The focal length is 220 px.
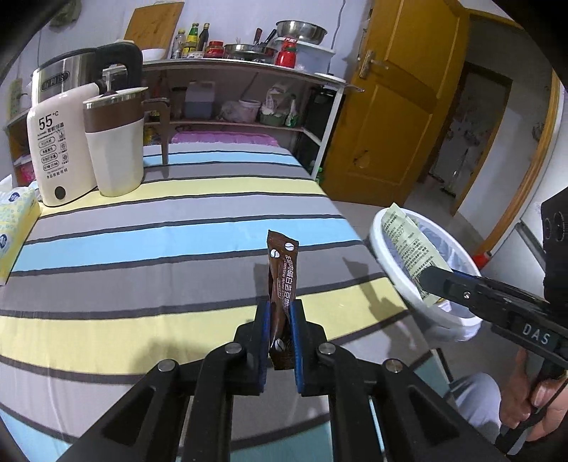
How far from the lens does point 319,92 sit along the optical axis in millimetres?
1041

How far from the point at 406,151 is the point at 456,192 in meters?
2.453

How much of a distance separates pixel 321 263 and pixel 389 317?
88 mm

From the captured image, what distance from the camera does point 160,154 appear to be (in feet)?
1.058

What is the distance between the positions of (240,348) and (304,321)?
0.109ft

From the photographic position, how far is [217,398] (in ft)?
0.171

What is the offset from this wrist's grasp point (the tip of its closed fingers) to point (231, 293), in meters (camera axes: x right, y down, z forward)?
(-0.040, 0.001, 0.040)

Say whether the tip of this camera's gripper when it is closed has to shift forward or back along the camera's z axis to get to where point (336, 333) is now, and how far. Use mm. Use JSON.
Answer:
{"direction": "forward", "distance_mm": 32}

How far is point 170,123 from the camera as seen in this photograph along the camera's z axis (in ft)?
2.934

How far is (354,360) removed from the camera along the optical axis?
7.0cm

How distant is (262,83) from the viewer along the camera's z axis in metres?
1.007

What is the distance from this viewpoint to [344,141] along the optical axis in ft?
3.564

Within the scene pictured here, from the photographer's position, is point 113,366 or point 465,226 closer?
point 113,366

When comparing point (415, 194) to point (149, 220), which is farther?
point (415, 194)

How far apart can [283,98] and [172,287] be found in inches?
45.91

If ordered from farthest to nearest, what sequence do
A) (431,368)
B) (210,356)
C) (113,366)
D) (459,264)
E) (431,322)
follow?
(459,264)
(431,322)
(431,368)
(113,366)
(210,356)

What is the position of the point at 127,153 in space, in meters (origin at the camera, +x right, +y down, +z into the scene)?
(-0.188, -0.116, 0.199)

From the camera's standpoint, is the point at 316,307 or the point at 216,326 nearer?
the point at 216,326

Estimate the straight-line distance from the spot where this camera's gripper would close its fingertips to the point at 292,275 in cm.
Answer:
2.1

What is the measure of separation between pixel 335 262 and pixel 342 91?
90.8 cm

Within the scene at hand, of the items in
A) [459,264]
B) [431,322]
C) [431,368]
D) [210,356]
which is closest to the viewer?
[210,356]

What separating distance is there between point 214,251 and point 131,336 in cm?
10.9

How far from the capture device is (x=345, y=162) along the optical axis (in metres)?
1.186

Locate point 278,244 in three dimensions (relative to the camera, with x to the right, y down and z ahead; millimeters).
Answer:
(-2, -3, 150)

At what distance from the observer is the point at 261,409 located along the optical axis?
11.1 centimetres

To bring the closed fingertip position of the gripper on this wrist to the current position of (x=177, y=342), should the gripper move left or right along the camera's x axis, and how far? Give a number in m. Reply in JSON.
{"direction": "left", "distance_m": 0.072}

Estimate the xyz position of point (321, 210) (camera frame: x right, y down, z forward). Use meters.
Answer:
(0.054, -0.051, 0.289)
